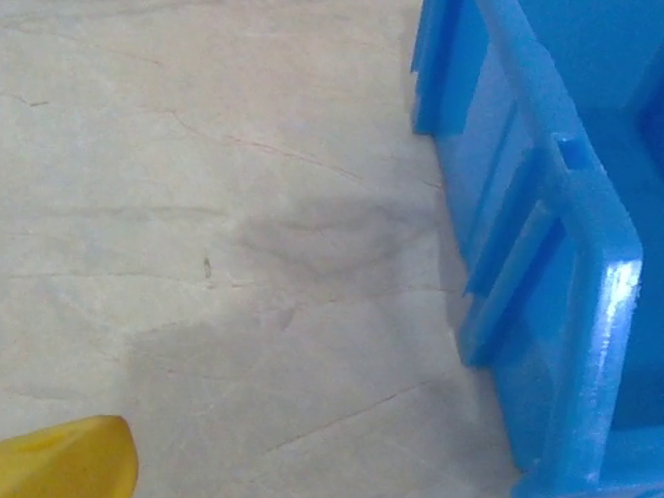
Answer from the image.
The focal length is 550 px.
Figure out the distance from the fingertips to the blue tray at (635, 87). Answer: 291mm.
